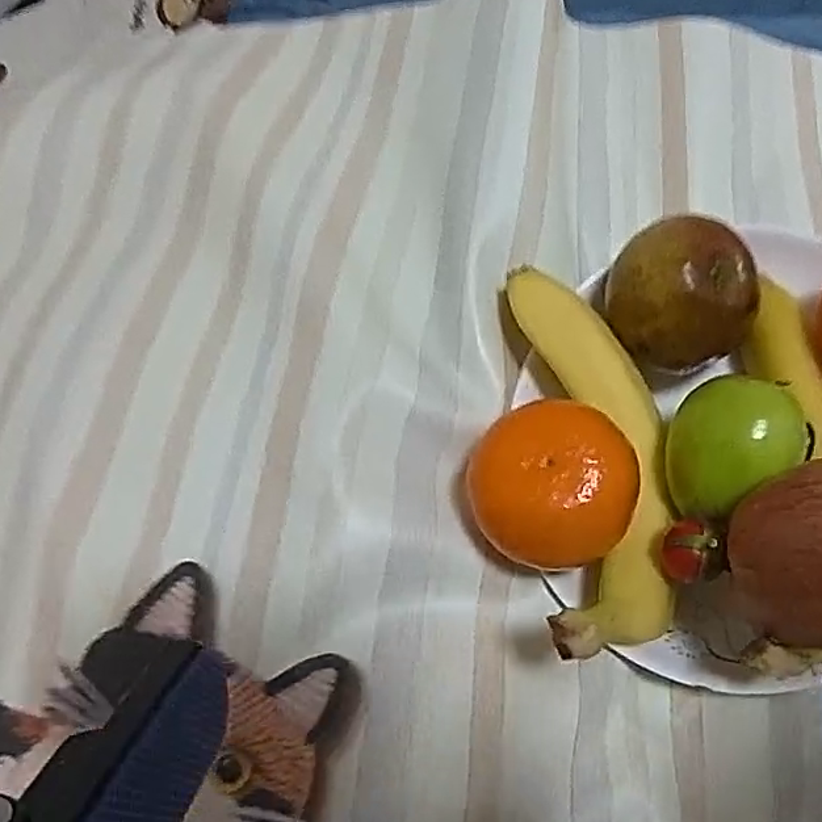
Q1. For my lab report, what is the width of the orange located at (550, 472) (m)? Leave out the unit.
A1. 0.062

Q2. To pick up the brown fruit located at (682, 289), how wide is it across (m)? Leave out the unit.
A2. 0.064

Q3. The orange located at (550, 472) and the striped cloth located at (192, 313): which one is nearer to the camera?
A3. orange

